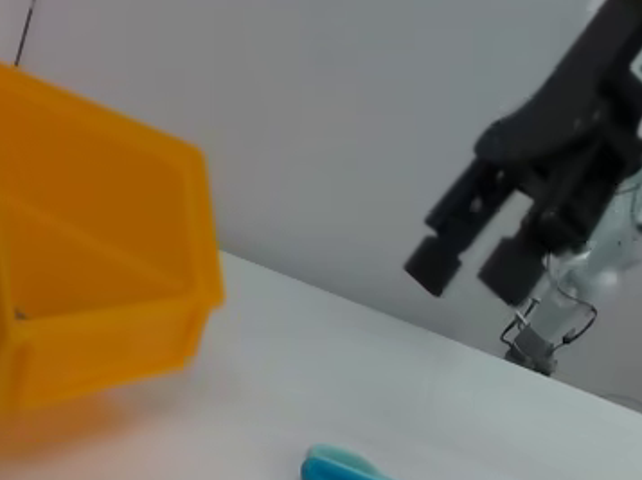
How far is the point at 159,227 from where the picture was taken (m)? Leave out the unit.
0.505

Taking depth into account, what's the distance between the point at 486,114 and the point at 159,227 (m)? Leave out the unit.
0.376

Say the depth of the point at 270,42. In m, please. Leave out the unit.
0.829

